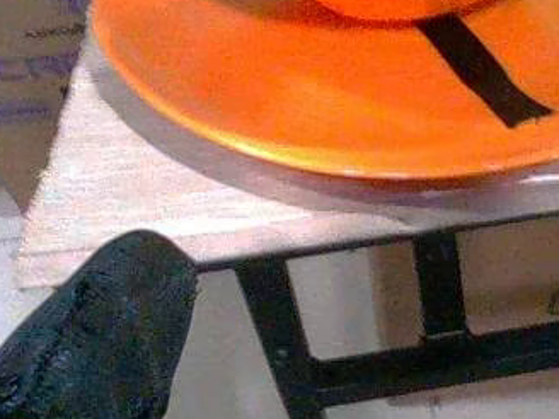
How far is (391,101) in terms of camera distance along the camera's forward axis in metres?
0.241

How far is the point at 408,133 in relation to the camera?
224 mm

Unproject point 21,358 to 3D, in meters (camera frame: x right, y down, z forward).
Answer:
(-0.024, 0.014, 0.069)

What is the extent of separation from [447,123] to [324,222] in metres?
0.055

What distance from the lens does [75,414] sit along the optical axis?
0.068m

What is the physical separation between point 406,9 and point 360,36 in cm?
2.8

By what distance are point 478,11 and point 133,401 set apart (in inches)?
8.96

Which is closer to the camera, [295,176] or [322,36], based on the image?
[295,176]

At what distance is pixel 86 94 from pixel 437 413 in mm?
630

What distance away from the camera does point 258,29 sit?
27.4 cm

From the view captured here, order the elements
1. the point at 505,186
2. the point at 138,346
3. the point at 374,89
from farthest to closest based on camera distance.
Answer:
the point at 374,89
the point at 505,186
the point at 138,346

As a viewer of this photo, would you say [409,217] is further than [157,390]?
Yes

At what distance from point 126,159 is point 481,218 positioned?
120 mm

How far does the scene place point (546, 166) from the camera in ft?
0.675

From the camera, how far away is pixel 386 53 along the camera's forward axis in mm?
257

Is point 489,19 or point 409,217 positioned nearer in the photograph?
point 409,217

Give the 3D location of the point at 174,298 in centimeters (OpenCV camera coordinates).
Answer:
(-1.4, 1.2, 9.6)

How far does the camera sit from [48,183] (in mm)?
243

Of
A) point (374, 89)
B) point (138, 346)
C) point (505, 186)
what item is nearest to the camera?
point (138, 346)

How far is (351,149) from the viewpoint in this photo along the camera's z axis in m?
0.218

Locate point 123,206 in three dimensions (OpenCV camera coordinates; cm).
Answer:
(-4.9, -0.1, 22.7)

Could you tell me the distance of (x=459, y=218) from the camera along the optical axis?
0.204 metres

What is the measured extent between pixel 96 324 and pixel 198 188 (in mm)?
150
